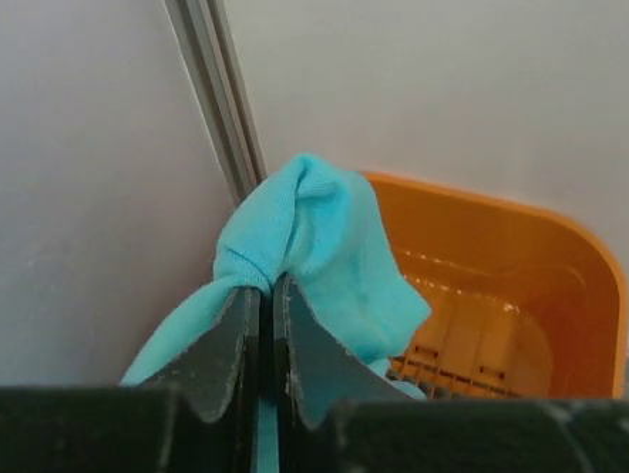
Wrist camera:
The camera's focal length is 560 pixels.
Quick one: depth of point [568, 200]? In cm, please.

45.1cm.

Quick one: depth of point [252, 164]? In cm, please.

54.6cm.

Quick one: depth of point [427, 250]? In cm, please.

56.8cm.

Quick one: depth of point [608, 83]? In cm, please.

35.5cm.

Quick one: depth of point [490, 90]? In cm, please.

39.1cm.

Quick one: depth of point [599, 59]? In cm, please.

34.3cm.

